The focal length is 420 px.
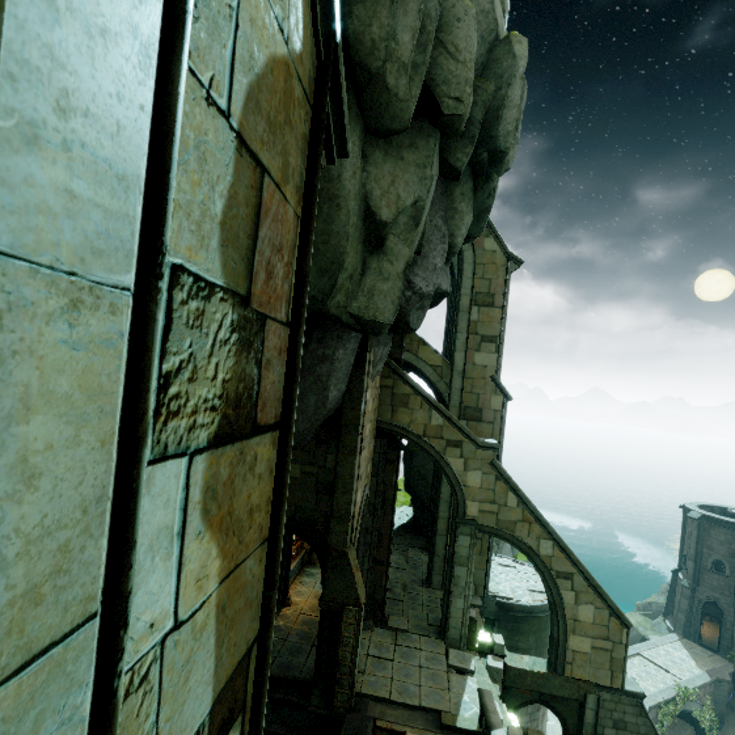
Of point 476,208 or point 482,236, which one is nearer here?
point 476,208

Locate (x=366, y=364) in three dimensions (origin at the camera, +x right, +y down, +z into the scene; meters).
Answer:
(-0.06, -0.06, 12.03)

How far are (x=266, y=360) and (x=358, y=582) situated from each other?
11.4 m

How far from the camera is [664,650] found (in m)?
30.7

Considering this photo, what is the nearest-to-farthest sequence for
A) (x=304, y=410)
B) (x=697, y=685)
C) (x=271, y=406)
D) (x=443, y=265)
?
(x=271, y=406)
(x=304, y=410)
(x=443, y=265)
(x=697, y=685)

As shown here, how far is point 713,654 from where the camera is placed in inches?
1221

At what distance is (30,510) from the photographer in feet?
2.76

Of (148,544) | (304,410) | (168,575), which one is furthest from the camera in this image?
(304,410)

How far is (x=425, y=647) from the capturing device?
48.4 feet

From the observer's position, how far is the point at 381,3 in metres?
8.92

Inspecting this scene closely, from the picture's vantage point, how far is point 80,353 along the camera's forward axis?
0.94 m

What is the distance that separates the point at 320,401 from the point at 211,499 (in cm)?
963

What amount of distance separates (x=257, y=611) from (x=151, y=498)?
1548 millimetres

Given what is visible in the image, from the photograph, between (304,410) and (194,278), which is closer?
(194,278)

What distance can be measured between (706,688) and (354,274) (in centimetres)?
3707

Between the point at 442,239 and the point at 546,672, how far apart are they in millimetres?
15405

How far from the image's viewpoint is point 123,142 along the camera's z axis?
1.02 meters

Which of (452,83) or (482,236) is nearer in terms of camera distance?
(452,83)

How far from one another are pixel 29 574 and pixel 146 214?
94 centimetres

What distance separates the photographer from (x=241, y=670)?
2325mm

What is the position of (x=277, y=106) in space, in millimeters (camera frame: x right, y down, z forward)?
(-455, -1300, 2123)

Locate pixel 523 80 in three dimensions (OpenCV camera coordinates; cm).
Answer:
(489, -902, 1364)

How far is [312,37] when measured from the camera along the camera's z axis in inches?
101
